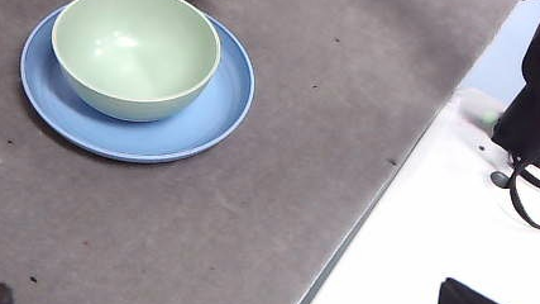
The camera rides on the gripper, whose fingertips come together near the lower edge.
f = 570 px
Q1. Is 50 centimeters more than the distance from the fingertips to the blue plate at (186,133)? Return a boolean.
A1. True

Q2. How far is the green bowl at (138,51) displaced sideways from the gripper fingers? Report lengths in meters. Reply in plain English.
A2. Laterally, the green bowl at (138,51) lies away from the gripper tips by 0.084 meters to the left.

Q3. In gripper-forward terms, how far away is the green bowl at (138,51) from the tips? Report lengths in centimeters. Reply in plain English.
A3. Moving straight along its axis, the tool tip reaches the level of the green bowl at (138,51) after 42.4 centimeters.

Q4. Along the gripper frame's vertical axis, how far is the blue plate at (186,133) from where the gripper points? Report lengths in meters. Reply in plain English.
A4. The up/down move of the end effector in its own frame that lines it up with the blue plate at (186,133) is 0.079 meters down.

